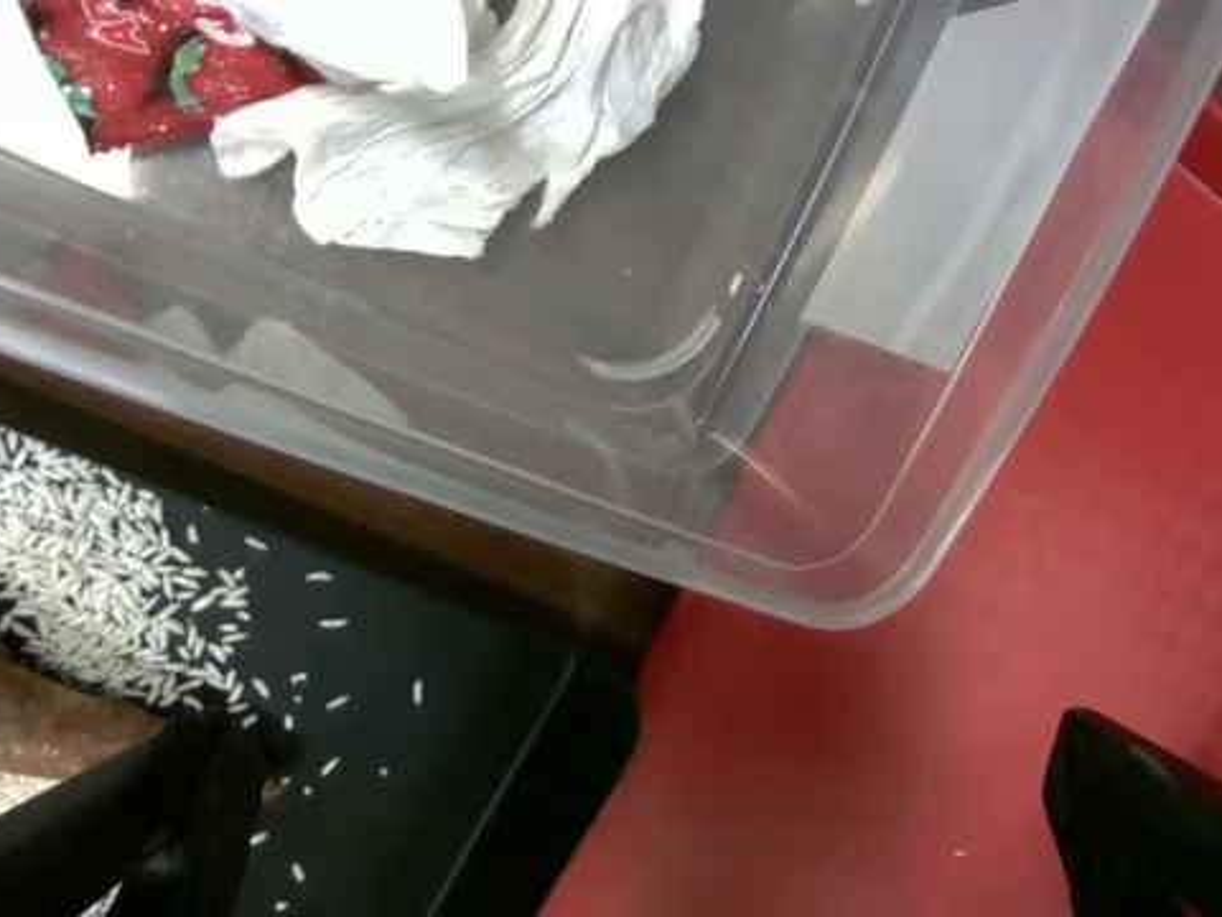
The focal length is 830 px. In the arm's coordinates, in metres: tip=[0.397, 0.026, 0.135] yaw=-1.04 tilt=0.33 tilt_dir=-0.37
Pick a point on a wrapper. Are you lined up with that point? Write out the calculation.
Wrapper: at (128, 52)
Going straight down, the gripper lands at: (516, 460)
Offset right in the picture ≈ -0.080 m
Offset up in the picture ≈ 0.097 m
Picture right, in the arm's axes = (cos(yaw), sin(yaw)) = (cos(-1.04), sin(-1.04)) = (0.506, -0.862)
Picture up, in the arm's axes = (-sin(yaw), cos(yaw)) = (0.862, 0.506)
Move = offset right × picture right + offset up × picture up = -0.080 × (0.506, -0.862) + 0.097 × (0.862, 0.506) = (0.043, 0.118) m
New position = tip + move = (0.397, 0.026) + (0.043, 0.118) = (0.440, 0.144) m
Length of the move = √(0.043² + 0.118²) = 0.126 m
Lined up (within 0.02 m)? 0.126 ≥ 0.02, so no
